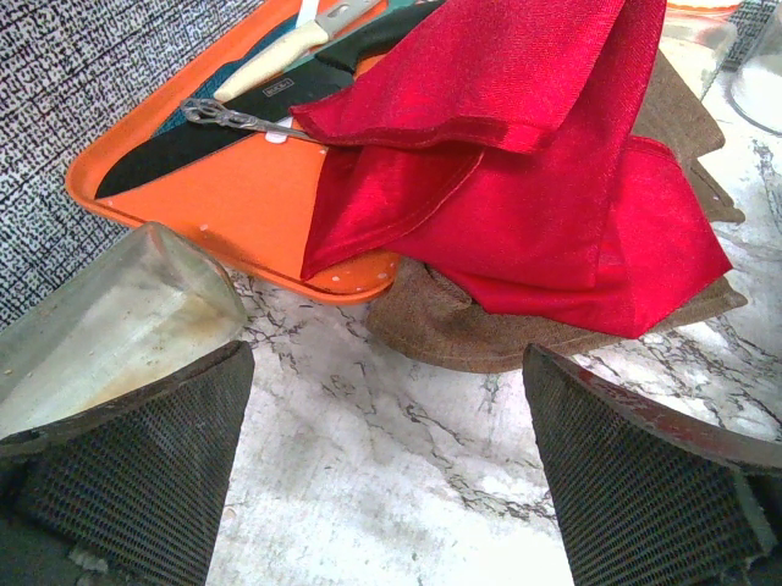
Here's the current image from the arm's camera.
The axial distance from the jaws to the red cloth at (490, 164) is 7.7cm.
The straight-line distance between the gripper tips and the orange tray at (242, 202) is 17.4cm.
Relative to the gripper, the red cloth is on the right.
